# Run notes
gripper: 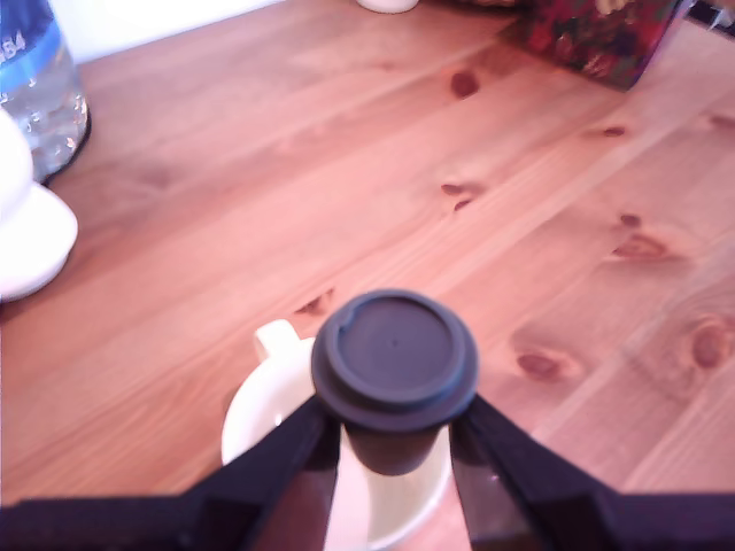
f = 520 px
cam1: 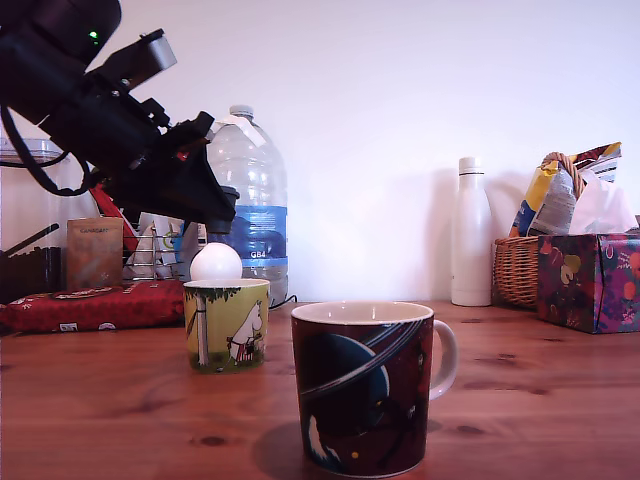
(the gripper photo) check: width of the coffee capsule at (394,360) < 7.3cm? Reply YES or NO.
YES
